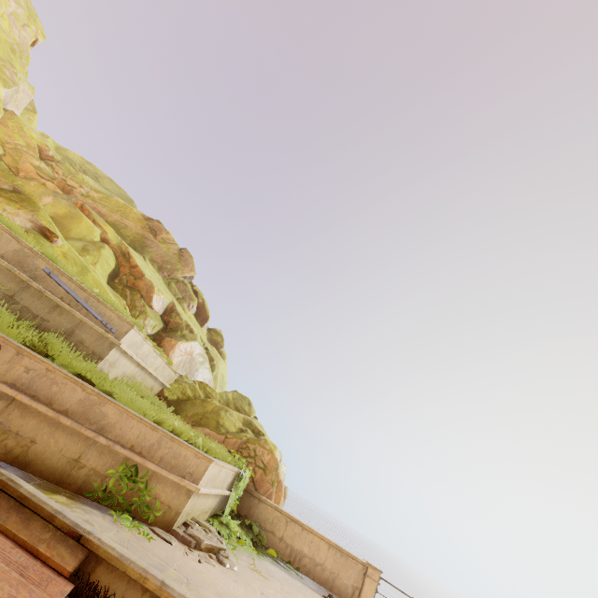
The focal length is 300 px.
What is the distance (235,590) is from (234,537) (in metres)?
2.84

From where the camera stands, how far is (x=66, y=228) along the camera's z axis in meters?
12.6

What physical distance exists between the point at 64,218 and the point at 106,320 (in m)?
8.83

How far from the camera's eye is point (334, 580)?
882 centimetres

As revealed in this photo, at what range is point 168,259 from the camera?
738 inches

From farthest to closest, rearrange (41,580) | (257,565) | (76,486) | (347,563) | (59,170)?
1. (59,170)
2. (347,563)
3. (257,565)
4. (76,486)
5. (41,580)

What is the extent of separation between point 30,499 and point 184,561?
2.57 meters

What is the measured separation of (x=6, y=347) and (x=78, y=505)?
2.71 meters

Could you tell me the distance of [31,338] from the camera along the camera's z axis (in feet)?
17.6

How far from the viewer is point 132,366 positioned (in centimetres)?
853

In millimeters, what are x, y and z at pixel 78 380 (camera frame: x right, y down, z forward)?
(-3780, 1405, 5137)

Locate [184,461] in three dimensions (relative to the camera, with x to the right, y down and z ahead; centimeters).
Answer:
(-229, 324, 597)

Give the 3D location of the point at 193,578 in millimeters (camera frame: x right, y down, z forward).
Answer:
(-1611, 4288, 4582)

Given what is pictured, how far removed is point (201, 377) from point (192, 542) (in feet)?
35.7

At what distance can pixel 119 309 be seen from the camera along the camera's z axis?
7.72 metres

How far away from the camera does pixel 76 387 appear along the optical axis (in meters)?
5.12

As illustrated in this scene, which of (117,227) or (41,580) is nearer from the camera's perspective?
(41,580)

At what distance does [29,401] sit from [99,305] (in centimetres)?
297

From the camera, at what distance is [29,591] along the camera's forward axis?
126 inches

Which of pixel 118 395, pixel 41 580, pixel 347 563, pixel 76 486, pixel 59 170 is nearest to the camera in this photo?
pixel 41 580

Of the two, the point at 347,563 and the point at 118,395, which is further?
the point at 347,563

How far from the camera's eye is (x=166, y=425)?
6.23m

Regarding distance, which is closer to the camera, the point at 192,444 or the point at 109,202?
the point at 192,444
